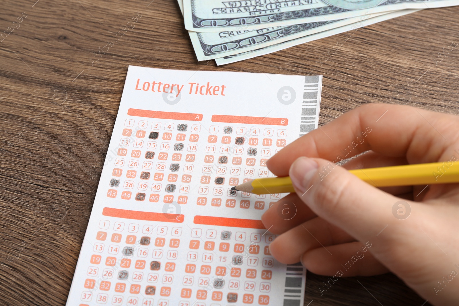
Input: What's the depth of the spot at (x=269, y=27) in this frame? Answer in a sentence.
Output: The spot at (x=269, y=27) sits about 21.5 cm away.
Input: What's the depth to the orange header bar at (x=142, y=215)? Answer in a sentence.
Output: The depth is 17.7 cm.
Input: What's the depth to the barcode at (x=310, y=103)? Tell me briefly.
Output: 19.2 cm or so.
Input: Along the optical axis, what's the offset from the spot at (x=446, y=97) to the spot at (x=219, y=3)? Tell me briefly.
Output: About 3.4 cm further away.
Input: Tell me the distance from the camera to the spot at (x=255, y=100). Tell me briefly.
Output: Around 19.5 cm.
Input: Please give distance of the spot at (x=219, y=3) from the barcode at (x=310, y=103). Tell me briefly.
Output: 8.2 cm or so.
